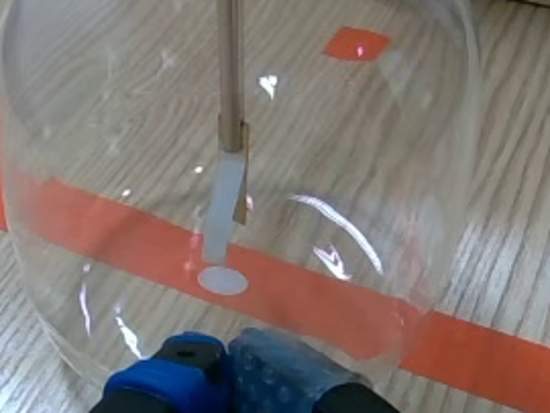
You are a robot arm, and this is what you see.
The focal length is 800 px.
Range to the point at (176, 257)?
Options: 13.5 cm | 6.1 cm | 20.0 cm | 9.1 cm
20.0 cm
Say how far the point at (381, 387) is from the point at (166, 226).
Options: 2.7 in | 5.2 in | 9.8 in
2.7 in
